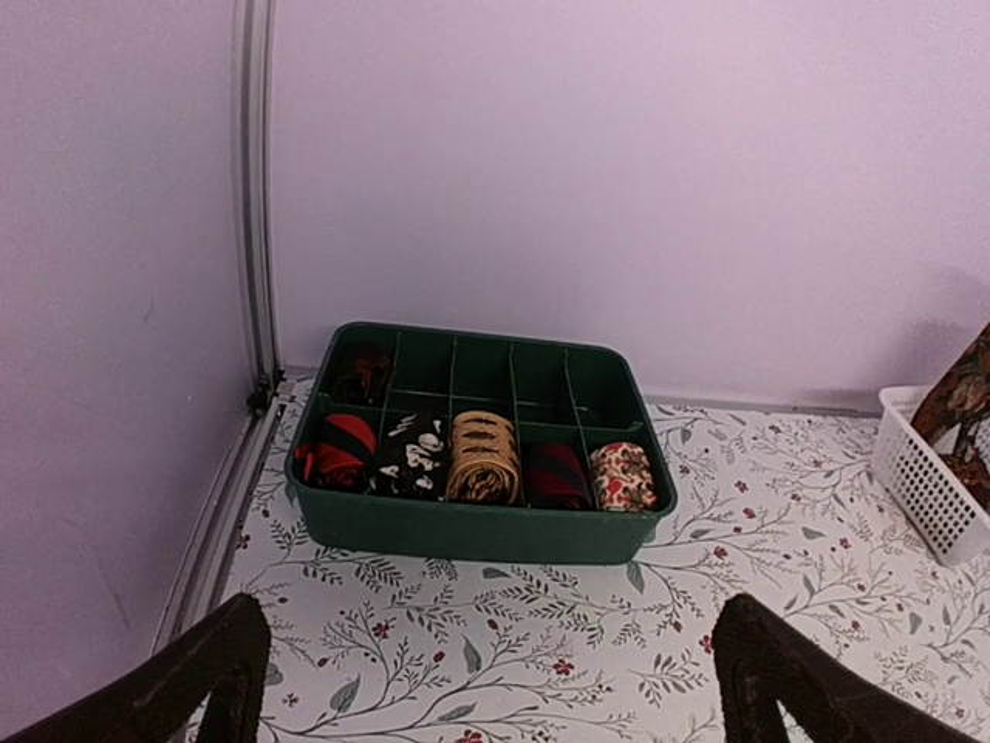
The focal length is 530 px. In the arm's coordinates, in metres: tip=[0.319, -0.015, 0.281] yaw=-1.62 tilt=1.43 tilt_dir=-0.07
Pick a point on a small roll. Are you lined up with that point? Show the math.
Small roll: pixel (621, 465)
Spot straight below the gripper: below the image
Gap right in the image: about 0.136 m
Gap up in the image: about 0.254 m
Image right, in the arm's axes = (cos(yaw), sin(yaw)) = (cos(-1.62), sin(-1.62)) = (-0.049, -0.999)
Image up, in the arm's axes = (-sin(yaw), cos(yaw)) = (0.999, -0.049)
Move = gap right * image right + gap up * image up = 0.136 * (-0.049, -0.999) + 0.254 * (0.999, -0.049) = (0.247, -0.148) m
New position = tip + move = (0.319, -0.015) + (0.247, -0.148) = (0.566, -0.163) m
Distance to move = sqrt(0.247^2 + (-0.148)^2) = 0.288 m
Lined up (within 0.02 m)? 0.288 >= 0.02, so no
